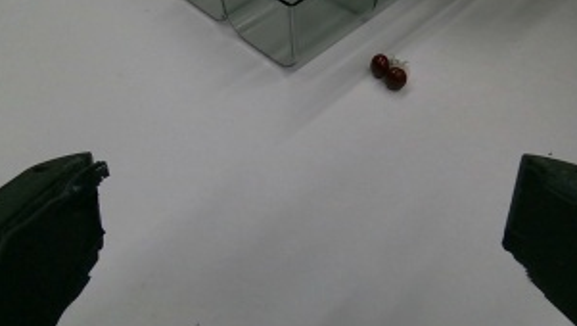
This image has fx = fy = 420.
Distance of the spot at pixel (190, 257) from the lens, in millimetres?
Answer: Roughly 170 millimetres from the viewpoint.
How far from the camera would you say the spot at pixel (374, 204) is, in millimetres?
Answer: Around 178 millimetres.
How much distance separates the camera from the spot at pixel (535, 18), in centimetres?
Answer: That's 23.7 centimetres.
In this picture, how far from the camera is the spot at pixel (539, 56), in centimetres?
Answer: Close to 22.0 centimetres.
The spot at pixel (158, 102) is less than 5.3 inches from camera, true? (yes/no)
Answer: No.
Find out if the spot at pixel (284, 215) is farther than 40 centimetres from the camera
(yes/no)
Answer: No.
